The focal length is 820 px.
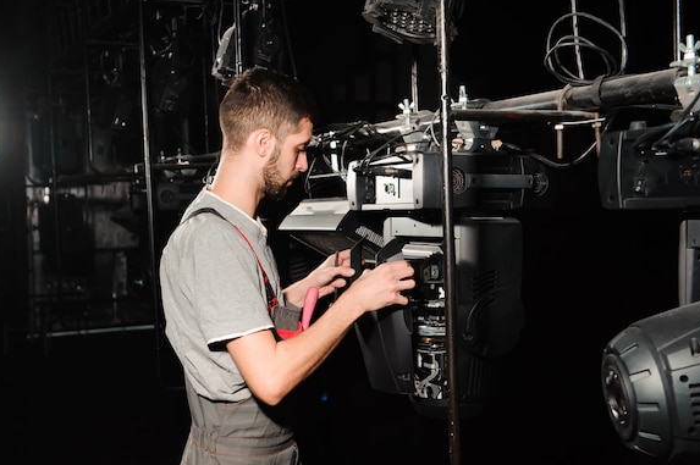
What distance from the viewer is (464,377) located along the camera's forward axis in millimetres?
2407

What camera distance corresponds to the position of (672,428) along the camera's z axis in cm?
133

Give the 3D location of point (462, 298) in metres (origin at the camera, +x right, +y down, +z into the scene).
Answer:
(0.31, 0.18, 2.30)

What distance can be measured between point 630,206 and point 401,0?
108 cm

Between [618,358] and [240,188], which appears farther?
[240,188]

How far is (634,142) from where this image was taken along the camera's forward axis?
1.51m

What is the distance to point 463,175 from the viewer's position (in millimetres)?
2321

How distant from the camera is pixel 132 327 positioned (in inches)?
328

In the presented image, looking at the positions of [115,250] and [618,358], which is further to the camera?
[115,250]

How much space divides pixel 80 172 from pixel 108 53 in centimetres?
249

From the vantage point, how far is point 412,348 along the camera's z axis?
2427 millimetres

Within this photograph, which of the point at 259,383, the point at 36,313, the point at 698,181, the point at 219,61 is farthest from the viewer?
the point at 36,313

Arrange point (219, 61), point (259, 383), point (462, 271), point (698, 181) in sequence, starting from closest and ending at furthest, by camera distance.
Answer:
point (698, 181) < point (259, 383) < point (462, 271) < point (219, 61)

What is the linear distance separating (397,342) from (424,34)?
93 centimetres

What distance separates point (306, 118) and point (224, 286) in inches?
19.0

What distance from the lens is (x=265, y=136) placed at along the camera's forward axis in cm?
189

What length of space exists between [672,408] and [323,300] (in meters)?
2.00

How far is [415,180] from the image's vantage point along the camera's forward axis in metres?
2.27

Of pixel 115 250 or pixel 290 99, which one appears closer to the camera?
pixel 290 99

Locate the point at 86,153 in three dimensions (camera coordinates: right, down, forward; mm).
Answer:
(-2770, -833, 8656)

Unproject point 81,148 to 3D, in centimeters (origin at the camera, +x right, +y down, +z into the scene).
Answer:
(-282, -89, 867)

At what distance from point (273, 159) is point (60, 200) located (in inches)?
252

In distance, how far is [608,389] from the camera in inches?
58.5
